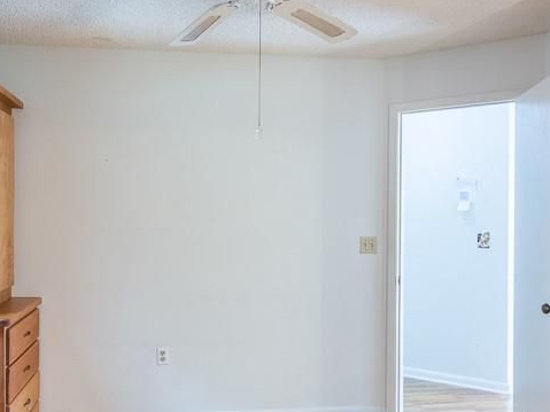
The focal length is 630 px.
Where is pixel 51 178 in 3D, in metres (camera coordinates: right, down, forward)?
(-1.38, -0.17, 4.02)

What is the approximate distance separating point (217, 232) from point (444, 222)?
206 centimetres

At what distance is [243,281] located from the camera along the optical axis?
13.5ft

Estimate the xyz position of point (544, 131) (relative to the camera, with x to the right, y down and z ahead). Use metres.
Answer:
(1.34, -0.37, 3.04)

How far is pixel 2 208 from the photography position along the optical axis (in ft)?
12.1

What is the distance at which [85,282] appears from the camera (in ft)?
13.2

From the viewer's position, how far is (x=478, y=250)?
16.2 feet

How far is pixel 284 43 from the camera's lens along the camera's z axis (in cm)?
383

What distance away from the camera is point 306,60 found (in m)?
4.18

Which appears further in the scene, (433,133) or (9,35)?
(433,133)

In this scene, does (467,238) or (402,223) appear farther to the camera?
(467,238)

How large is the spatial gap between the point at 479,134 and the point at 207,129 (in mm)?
2234

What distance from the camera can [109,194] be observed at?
4068 millimetres

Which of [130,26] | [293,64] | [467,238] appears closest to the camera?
[130,26]

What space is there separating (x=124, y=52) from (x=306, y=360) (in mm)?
2309

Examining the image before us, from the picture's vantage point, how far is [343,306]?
13.6 ft

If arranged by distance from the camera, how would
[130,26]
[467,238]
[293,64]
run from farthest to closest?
[467,238] > [293,64] > [130,26]

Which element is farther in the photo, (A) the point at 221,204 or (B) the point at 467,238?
(B) the point at 467,238

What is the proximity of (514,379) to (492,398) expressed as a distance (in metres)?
1.18

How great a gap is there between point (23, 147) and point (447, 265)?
3.29m

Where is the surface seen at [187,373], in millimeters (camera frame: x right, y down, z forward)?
(-555, 1083, 4067)

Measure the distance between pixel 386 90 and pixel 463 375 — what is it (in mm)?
2438

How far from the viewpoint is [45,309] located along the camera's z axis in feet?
13.1
